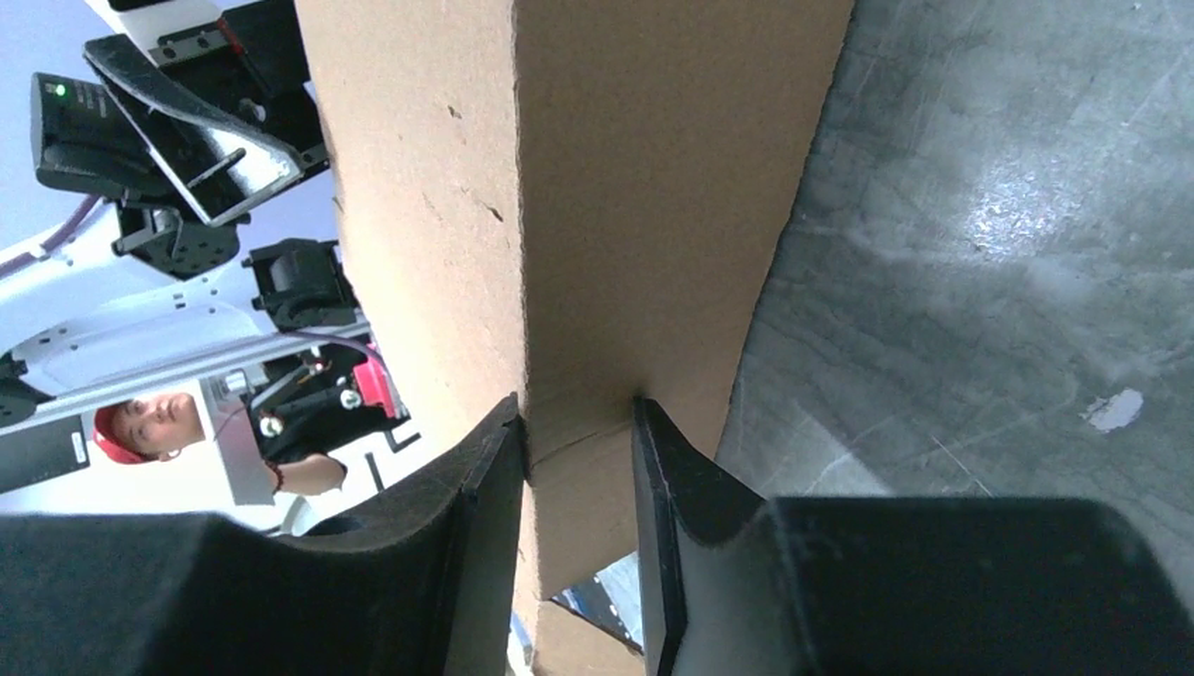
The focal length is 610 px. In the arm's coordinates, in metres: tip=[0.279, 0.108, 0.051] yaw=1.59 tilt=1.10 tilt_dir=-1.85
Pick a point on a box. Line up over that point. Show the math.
Box: pixel (569, 140)
Going straight down, the gripper lands at: (720, 364)
Gap right in the image ≈ 0.018 m, ignoring height (the point only appears left of the landing spot because of the viewpoint)
Gap up in the image ≈ 0.073 m
Image right, in the arm's axes = (cos(yaw), sin(yaw)) = (cos(1.59), sin(1.59)) = (-0.019, 1.000)
Image up, in the arm's axes = (-sin(yaw), cos(yaw)) = (-1.000, -0.019)
Move = gap right × image right + gap up × image up = 0.018 × (-0.019, 1.000) + 0.073 × (-1.000, -0.019) = (-0.073, 0.017) m
New position = tip + move = (0.279, 0.108) + (-0.073, 0.017) = (0.206, 0.125) m
Length of the move = √((-0.073)² + 0.017²) = 0.075 m
Already lined up (within 0.02 m)? 0.075 ≥ 0.02, so no
